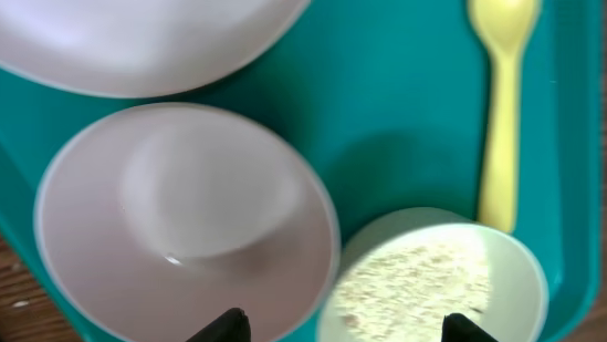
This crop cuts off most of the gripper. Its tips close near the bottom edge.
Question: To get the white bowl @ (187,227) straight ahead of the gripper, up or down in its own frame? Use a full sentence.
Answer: For pointing at the white bowl @ (187,227), the required vertical shift in the gripper frame is down.

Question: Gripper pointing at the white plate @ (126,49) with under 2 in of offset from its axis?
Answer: No

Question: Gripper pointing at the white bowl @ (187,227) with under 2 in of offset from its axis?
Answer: No

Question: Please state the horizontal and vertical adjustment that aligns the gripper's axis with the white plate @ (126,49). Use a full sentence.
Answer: To center the white plate @ (126,49) on the tool axis, the gripper moves 9.7 cm left and 6.3 cm up.

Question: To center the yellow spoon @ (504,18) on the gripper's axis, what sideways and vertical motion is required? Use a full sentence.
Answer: The alignment correction needed for the yellow spoon @ (504,18) in the gripper frame is 7.2 cm right and 7.5 cm up.

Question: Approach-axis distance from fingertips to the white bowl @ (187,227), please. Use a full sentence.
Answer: Moving straight along its axis, the tool tip reaches the level of the white bowl @ (187,227) after 9.4 cm.

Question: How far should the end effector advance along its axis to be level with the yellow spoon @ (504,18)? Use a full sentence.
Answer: In the gripper's forward direction, the gap from the tips to the yellow spoon @ (504,18) measures 11.2 cm.

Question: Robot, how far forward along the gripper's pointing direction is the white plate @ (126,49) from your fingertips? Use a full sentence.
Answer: Along the tool axis, the white plate @ (126,49) sits beyond the tool tip by 10.0 cm.

